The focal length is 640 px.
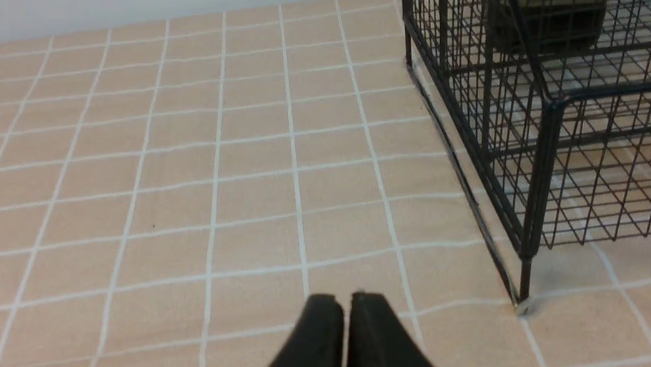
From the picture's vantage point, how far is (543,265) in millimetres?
305

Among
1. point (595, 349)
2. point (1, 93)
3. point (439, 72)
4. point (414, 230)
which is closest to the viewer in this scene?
point (595, 349)

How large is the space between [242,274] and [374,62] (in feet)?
0.725

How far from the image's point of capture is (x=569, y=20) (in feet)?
1.270

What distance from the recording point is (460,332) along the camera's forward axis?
0.916ft

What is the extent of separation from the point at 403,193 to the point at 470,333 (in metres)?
0.100

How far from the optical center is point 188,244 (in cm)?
33.7

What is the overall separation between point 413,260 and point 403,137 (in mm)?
105

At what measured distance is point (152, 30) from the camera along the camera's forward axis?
0.545 meters

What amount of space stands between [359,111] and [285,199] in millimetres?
97

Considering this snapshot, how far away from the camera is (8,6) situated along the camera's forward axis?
1.795 feet

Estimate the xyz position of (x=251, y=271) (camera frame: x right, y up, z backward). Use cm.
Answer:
(-3.7, -4.3, -31.8)

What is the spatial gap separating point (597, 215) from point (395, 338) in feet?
0.850

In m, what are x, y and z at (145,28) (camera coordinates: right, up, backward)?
(-0.152, 0.131, -0.549)

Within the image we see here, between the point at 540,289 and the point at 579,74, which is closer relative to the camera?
the point at 540,289

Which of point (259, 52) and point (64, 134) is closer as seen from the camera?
point (64, 134)

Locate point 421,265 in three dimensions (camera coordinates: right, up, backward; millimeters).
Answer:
(47, -40, -312)

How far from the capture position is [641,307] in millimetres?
281

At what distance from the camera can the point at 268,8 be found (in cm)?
56.2

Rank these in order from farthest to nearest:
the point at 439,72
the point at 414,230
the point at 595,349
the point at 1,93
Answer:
the point at 1,93
the point at 439,72
the point at 414,230
the point at 595,349

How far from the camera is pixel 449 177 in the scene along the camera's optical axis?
0.363 m

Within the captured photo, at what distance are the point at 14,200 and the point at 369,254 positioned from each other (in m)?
0.211

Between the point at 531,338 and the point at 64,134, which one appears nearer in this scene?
the point at 531,338
